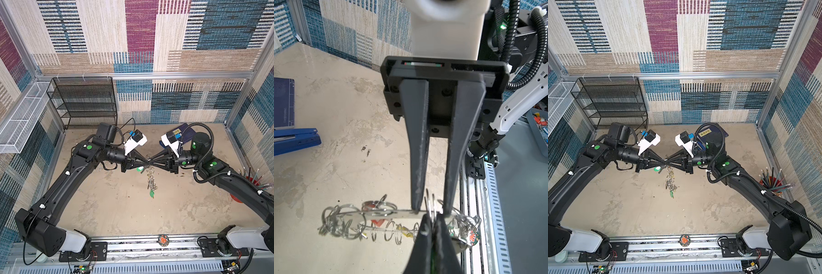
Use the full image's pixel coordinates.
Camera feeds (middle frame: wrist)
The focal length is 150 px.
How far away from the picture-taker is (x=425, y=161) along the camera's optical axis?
0.105 m

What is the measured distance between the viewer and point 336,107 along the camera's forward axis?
0.536 m

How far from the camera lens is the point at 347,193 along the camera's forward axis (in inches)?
15.70

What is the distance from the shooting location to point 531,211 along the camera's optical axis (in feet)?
1.532

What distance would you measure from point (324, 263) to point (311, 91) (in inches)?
18.05

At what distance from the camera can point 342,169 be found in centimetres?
42.8

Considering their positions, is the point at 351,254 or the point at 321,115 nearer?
the point at 351,254

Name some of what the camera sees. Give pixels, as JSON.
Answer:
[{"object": "split ring", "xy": [430, 201]}, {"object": "keyring", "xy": [392, 214]}]

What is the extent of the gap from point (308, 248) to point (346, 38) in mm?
695

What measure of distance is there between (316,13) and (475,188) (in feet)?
2.773

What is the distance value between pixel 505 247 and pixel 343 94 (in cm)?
67.0

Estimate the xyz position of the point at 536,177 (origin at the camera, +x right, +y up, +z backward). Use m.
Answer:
(0.504, -0.150, -0.555)

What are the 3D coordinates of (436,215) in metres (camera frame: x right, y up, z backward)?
(0.015, -0.043, -0.090)

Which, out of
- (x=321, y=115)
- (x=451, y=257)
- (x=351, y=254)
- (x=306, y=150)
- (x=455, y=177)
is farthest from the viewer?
(x=321, y=115)

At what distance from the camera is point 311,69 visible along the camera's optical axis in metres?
0.606

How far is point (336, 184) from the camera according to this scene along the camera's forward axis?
15.94 inches

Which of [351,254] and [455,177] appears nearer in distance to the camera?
[455,177]

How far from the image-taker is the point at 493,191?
0.480 m
